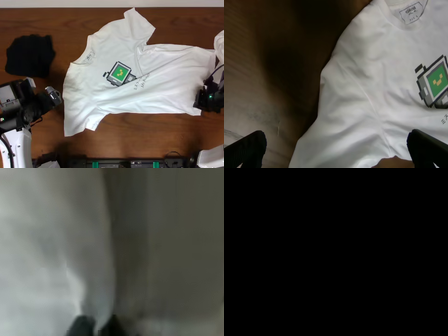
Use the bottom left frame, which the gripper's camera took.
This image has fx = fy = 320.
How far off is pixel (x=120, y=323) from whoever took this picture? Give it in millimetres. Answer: Its depth is about 95 mm.
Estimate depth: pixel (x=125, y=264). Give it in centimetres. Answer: It's about 8.8 cm away.
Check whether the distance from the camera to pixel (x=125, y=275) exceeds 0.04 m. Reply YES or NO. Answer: YES
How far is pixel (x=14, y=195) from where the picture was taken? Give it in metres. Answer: Somewhere near 0.085 m.
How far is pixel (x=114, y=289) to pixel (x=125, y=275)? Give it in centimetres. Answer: 0.6 cm
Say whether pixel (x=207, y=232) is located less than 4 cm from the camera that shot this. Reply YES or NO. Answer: NO
